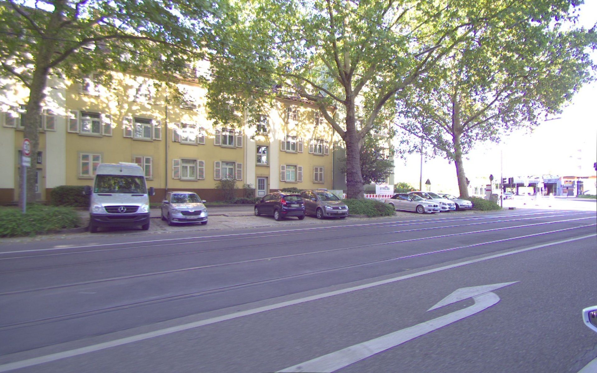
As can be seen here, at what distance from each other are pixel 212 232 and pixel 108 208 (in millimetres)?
3843

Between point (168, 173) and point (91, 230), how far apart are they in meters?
14.6

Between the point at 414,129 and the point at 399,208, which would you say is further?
the point at 414,129

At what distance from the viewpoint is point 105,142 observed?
22638 mm

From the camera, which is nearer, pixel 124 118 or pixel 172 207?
pixel 172 207

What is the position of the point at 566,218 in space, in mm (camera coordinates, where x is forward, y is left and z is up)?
(16146, -13997, -1536)

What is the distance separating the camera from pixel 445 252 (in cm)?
724

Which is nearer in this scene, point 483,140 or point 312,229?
point 312,229

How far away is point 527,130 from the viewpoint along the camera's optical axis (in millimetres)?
30133

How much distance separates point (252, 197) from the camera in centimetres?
2524

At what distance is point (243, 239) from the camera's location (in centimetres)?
919

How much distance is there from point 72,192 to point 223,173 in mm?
11605

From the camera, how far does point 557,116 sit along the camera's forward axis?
26.5m

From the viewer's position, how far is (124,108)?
76.5ft

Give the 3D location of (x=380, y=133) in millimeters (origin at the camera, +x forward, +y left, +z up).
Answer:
(38376, -10041, 6654)

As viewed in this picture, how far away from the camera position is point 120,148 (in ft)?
76.1

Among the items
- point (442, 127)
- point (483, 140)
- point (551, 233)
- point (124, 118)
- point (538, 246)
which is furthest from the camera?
point (483, 140)

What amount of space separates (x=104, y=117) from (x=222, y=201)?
1040cm

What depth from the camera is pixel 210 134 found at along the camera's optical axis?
2693cm

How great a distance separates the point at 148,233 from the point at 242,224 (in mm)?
4218

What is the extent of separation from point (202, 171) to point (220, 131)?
3.96m

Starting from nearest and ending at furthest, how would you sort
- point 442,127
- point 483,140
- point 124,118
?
1. point 124,118
2. point 442,127
3. point 483,140

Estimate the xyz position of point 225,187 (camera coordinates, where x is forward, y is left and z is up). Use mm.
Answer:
(25513, 6289, 112)
